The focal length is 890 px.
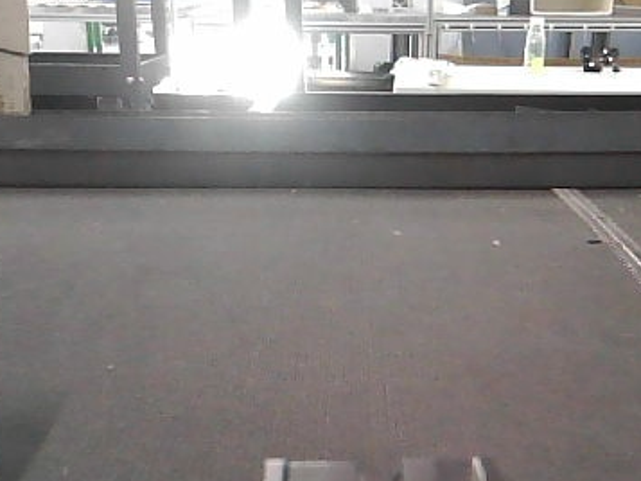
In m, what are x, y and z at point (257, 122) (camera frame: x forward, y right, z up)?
(0.984, -0.068, 0.128)

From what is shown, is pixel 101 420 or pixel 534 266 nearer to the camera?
pixel 101 420

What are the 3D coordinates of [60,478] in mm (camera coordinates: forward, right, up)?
(437, -126, -116)

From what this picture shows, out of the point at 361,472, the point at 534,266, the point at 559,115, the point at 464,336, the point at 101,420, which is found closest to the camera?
the point at 361,472

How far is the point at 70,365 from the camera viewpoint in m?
0.56

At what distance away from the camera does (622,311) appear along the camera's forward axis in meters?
0.63

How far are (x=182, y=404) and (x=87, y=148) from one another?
1.802ft

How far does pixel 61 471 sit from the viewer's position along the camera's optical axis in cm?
44.2

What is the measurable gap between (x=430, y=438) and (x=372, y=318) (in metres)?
0.17

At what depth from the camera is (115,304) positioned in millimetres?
661

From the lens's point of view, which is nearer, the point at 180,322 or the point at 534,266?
the point at 180,322

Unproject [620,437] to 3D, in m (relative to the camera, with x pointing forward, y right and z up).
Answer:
(0.457, 0.158, -0.104)

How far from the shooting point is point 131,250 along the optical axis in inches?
30.95

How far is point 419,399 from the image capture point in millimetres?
504

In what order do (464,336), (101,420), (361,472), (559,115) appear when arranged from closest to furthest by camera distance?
1. (361,472)
2. (101,420)
3. (464,336)
4. (559,115)

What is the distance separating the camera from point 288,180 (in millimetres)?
995

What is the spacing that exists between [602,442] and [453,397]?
0.09 m

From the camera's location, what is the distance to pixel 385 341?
58.3 centimetres

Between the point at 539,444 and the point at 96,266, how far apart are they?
0.43m

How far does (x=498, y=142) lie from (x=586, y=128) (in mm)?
97

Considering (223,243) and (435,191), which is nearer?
(223,243)

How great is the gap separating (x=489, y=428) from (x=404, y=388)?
0.06 m

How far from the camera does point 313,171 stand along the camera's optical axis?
0.99 m
